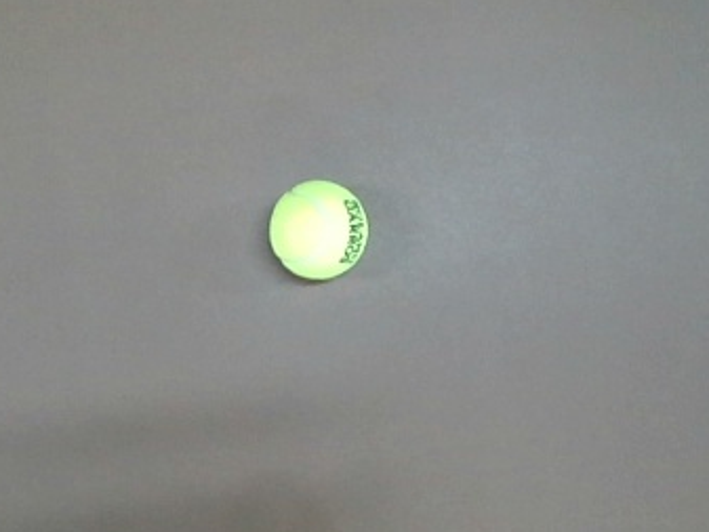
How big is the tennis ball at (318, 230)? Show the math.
True size ≈ 6.4 cm
Edge pixels: (318, 181), (318, 278)
Apparent size = 278 - 181 = 97 px
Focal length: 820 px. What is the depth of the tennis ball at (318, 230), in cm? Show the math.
Depth = focal length · true size / apparent size = 820 · 6.4 / 97 = 54.1 cm
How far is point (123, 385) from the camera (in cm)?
59.7
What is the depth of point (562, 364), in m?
0.597
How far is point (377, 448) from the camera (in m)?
0.599
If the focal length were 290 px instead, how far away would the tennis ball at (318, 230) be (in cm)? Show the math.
Depth = focal length · true size / apparent size = 290 · 6.4 / 97 = 19.1 cm
